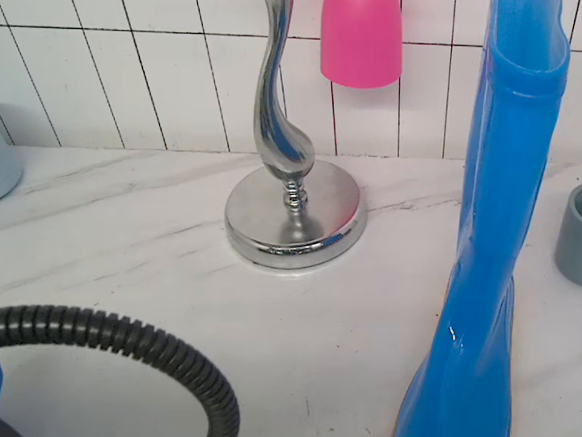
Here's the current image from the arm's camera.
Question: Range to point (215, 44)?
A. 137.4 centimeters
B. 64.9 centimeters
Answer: B.

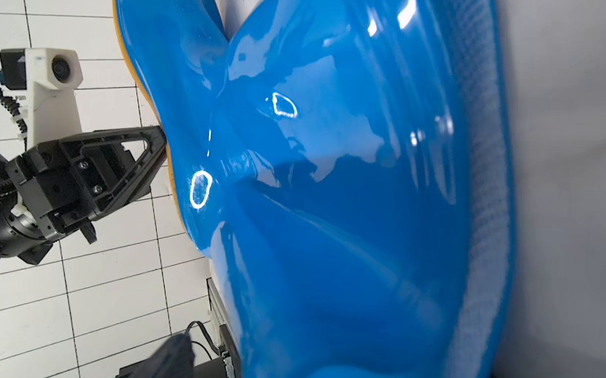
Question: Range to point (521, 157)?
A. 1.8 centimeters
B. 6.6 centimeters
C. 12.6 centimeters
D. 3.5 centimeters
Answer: B.

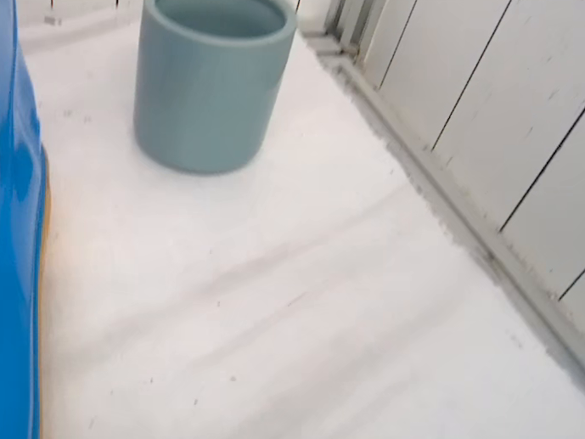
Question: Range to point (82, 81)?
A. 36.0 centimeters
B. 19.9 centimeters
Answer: A.

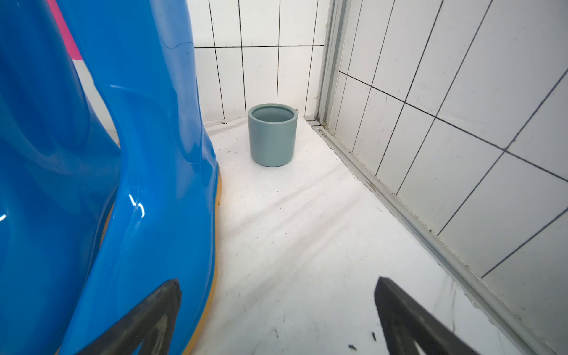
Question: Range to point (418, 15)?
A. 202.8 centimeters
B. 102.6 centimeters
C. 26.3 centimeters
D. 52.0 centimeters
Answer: C.

